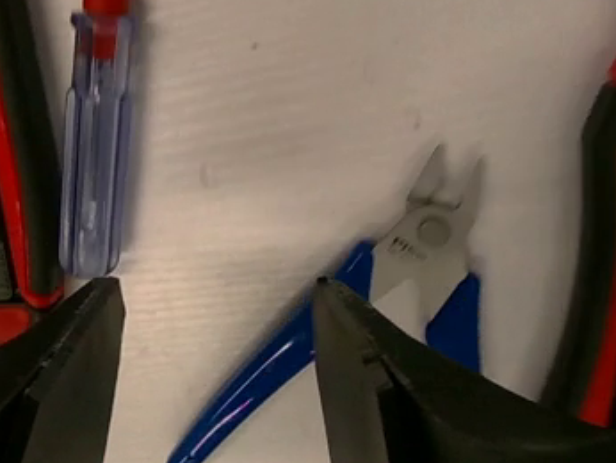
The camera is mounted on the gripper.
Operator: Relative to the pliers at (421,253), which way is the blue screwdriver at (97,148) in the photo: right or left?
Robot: left
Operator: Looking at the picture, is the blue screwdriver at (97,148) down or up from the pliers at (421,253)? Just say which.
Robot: up
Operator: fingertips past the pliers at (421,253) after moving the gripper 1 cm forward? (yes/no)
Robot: No
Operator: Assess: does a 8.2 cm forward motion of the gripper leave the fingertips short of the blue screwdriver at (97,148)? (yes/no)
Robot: No
